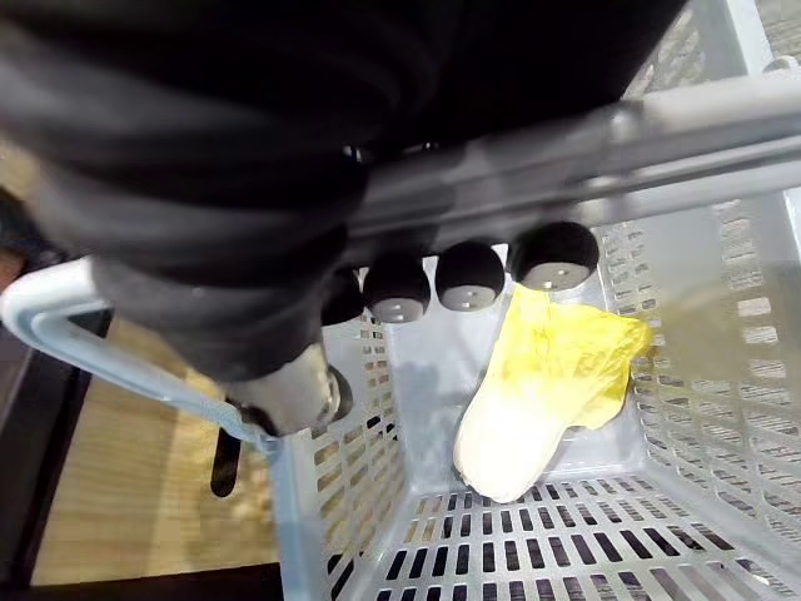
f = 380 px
Before I do anything, I need to know how wide the yellow-white leafy cabbage is. I need it in cm. Answer in JSON.
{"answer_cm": 9.7}
Along whichever side is longest, how long is the yellow-white leafy cabbage? I need it in cm. Answer in JSON.
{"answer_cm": 16.2}
whats closer to the camera the yellow-white leafy cabbage or the pale plastic basket
Answer in JSON.
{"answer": "pale plastic basket"}
